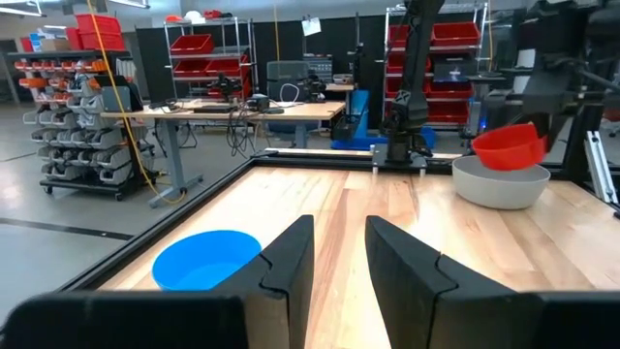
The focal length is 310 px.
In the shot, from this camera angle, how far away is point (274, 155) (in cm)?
90.9

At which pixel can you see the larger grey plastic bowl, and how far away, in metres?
(499, 182), 0.538 metres

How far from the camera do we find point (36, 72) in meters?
3.130

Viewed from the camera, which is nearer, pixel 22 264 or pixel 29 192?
pixel 22 264

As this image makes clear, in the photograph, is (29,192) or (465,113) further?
(465,113)

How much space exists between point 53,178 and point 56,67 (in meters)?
1.287

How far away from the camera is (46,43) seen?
9.525 feet

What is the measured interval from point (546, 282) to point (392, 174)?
1.367 ft

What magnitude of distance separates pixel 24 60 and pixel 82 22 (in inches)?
38.53

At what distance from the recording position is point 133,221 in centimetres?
277.6

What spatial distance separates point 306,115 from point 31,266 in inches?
86.11

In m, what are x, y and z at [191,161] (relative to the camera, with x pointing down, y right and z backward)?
(-0.211, -1.545, -3.986)

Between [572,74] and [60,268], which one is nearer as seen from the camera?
[572,74]

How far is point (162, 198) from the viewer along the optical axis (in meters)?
3.153

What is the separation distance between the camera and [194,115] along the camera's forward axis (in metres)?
2.431

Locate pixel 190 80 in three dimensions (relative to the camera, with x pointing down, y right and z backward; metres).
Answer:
(-1.638, -2.068, -5.279)

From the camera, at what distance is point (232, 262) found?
0.407 metres

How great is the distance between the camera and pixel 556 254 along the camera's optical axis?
0.432 m
